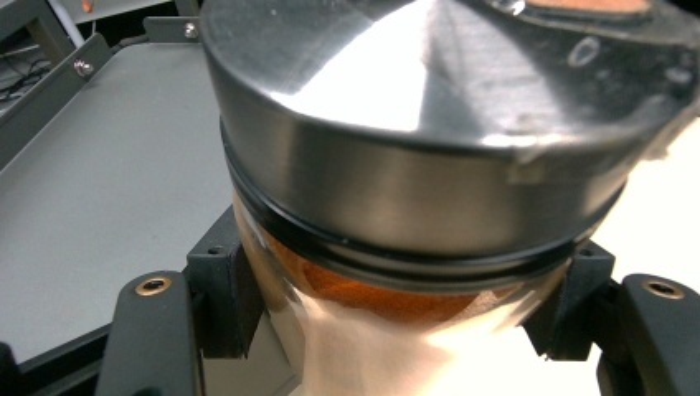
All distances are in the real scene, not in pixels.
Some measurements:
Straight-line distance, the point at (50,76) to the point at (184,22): 0.101 metres.
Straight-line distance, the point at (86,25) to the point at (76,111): 1.987 metres.
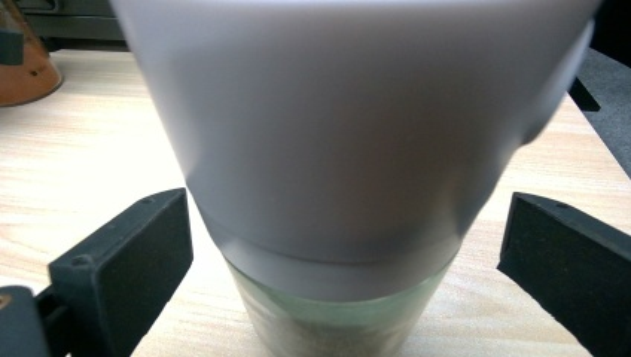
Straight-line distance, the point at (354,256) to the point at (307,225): 0.013 metres.
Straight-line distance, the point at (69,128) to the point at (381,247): 0.302 metres.
